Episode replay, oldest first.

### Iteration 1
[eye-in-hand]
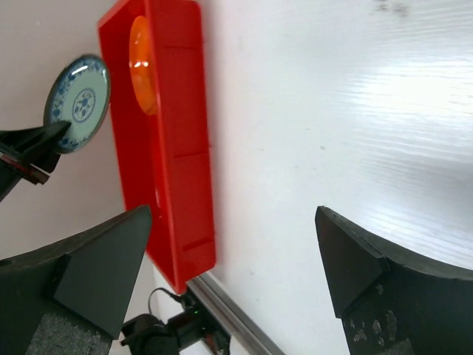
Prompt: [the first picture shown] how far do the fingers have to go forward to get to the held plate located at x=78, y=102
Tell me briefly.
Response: Looks like 11.2 inches.


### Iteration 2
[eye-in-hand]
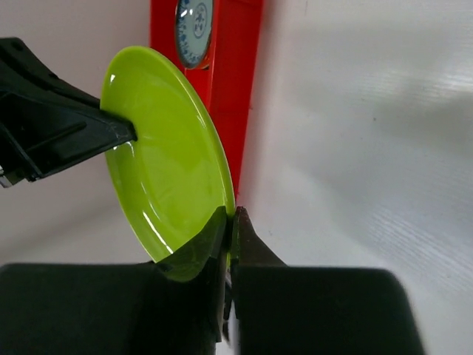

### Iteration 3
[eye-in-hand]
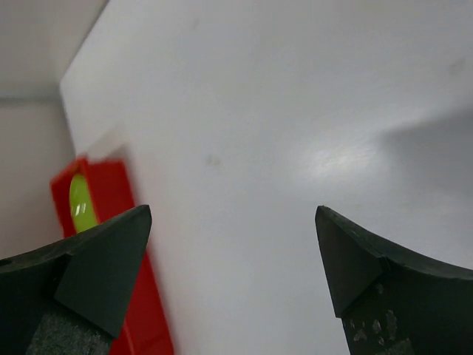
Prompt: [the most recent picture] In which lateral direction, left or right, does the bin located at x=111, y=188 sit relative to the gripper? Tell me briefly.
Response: Left, judging by the image.

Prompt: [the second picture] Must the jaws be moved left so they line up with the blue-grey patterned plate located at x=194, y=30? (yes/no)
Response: yes

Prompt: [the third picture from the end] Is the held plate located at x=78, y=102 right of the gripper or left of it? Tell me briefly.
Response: left

